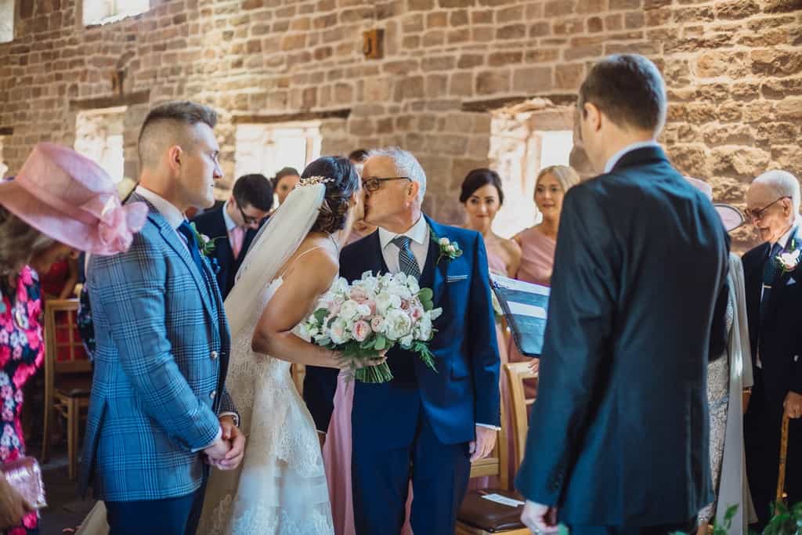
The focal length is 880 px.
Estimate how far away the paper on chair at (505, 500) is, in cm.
363.7
